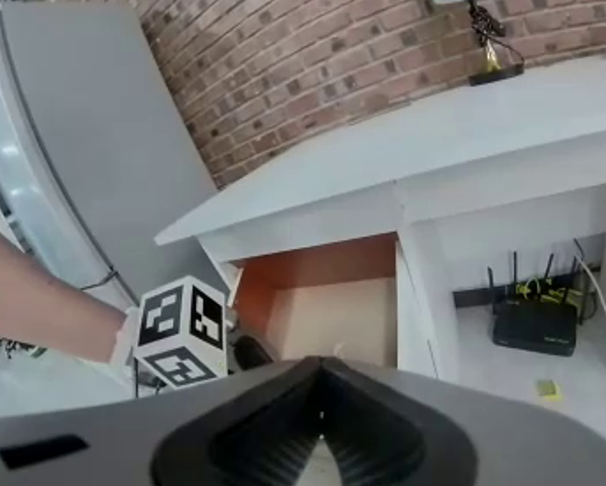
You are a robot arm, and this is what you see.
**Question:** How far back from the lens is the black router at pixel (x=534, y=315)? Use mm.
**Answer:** 669 millimetres, roughly.

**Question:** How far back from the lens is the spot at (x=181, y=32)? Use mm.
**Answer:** 758 millimetres, roughly.

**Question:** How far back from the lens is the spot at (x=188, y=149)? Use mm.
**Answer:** 888 millimetres, roughly.

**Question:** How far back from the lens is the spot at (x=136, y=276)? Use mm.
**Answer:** 672 millimetres, roughly.

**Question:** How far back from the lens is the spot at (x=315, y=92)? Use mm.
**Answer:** 733 millimetres, roughly.

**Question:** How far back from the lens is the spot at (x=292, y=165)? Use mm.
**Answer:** 444 millimetres, roughly.

